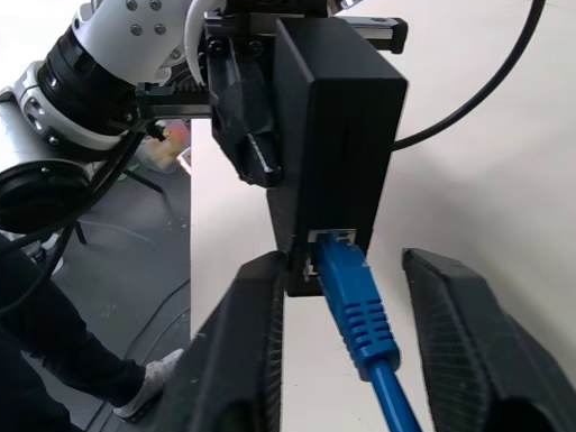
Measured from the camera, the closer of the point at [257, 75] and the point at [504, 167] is the point at [257, 75].
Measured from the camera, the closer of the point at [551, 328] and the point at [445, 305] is the point at [445, 305].
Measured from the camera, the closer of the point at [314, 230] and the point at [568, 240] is the point at [314, 230].
